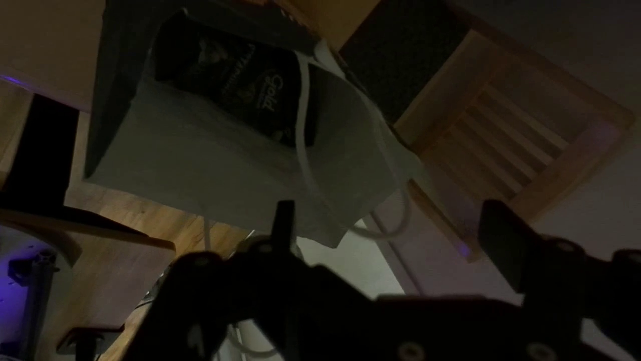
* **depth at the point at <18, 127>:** 117.1 cm.
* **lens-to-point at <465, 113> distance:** 103.8 cm.
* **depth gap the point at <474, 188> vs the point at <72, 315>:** 32.9 cm.
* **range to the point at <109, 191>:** 147.7 cm.
